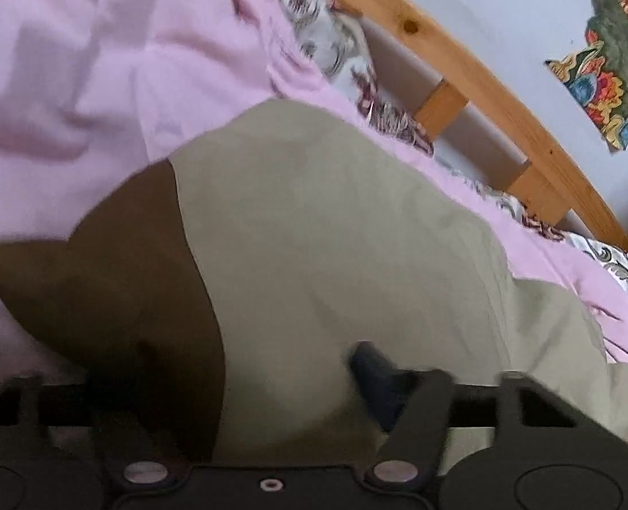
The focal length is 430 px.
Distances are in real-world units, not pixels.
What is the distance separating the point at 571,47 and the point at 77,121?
2.317ft

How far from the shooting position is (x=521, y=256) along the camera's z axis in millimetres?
477

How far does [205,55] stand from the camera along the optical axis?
26.8 centimetres

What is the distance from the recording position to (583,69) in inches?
21.80

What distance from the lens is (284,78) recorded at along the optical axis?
368mm

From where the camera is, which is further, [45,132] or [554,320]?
[554,320]

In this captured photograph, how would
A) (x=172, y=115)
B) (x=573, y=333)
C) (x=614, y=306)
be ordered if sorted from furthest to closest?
(x=614, y=306), (x=573, y=333), (x=172, y=115)

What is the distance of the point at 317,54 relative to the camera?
44.6cm

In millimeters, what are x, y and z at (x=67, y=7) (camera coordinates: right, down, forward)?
(-103, -106, 136)

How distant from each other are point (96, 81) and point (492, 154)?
586mm

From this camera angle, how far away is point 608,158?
0.63m

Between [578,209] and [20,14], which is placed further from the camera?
[578,209]

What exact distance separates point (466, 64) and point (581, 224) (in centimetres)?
34.6

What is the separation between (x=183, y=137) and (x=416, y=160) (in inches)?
12.64

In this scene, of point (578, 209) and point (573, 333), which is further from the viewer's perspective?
point (578, 209)

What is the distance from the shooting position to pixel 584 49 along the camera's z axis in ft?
1.76

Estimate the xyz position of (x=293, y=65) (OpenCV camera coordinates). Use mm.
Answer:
(-17, -188, 392)

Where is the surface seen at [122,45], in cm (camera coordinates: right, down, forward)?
(-10.5, -11.8, 20.0)

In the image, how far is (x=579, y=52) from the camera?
539mm

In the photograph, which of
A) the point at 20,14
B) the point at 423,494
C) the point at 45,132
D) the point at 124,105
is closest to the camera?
the point at 423,494

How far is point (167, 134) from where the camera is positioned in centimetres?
23.5

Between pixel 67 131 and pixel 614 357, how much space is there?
1.953 feet

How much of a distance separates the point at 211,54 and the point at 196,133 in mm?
68
